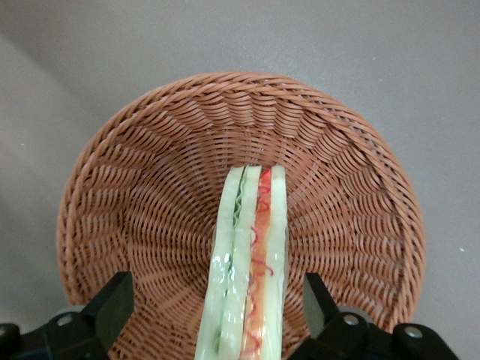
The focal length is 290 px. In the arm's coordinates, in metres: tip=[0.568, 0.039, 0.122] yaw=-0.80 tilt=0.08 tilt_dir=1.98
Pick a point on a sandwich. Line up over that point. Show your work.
Sandwich: at (250, 247)
Going straight down, the gripper lands at: (227, 254)
Gap right in the image ≈ 0.016 m
Gap up in the image ≈ 0.004 m
Image right, in the arm's axes = (cos(yaw), sin(yaw)) = (cos(-0.80), sin(-0.80)) = (0.697, -0.717)
Image up, in the arm's axes = (-sin(yaw), cos(yaw)) = (0.717, 0.697)
Move = gap right * image right + gap up * image up = 0.016 * (0.697, -0.717) + 0.004 * (0.717, 0.697) = (0.014, -0.009) m
New position = tip + move = (0.568, 0.039) + (0.014, -0.009) = (0.582, 0.030) m
Length of the move = sqrt(0.014^2 + (-0.009)^2) = 0.017 m
Lined up before moving (within 0.02 m)? 0.017 < 0.02, so yes
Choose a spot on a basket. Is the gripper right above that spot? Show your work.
Basket: at (151, 142)
Going straight down, the gripper lands at: (227, 254)
Gap right in the image ≈ -0.070 m
Gap up in the image ≈ 0.075 m
Image right, in the arm's axes = (cos(yaw), sin(yaw)) = (cos(-0.80), sin(-0.80)) = (0.697, -0.717)
Image up, in the arm's axes = (-sin(yaw), cos(yaw)) = (0.717, 0.697)
Move = gap right * image right + gap up * image up = -0.070 * (0.697, -0.717) + 0.075 * (0.717, 0.697) = (0.005, 0.102) m
New position = tip + move = (0.568, 0.039) + (0.005, 0.102) = (0.573, 0.141) m
Length of the move = sqrt(0.005^2 + 0.102^2) = 0.102 m
Lined up (within 0.02 m)? 0.102 >= 0.02, so no
